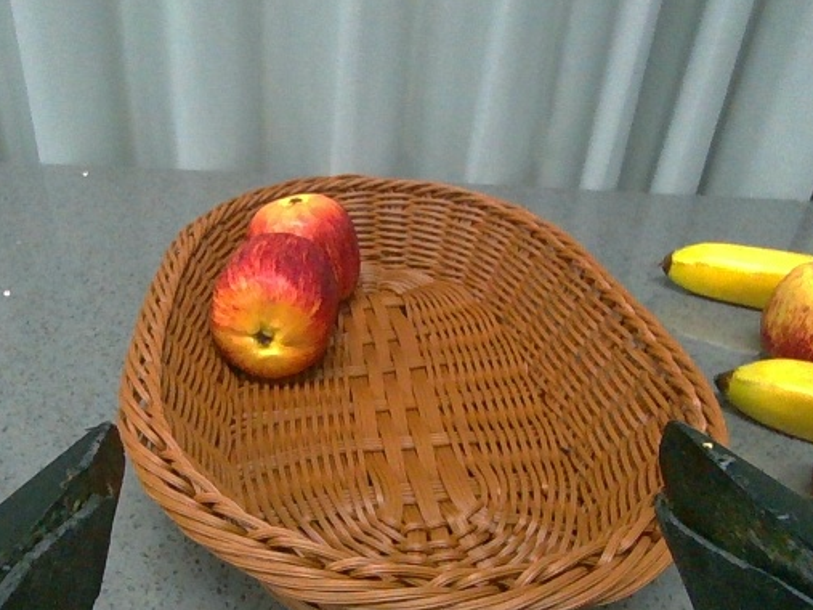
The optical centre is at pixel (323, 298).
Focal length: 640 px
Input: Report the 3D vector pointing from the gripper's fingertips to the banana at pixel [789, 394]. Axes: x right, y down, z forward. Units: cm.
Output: (22.8, 2.7, 22.0)
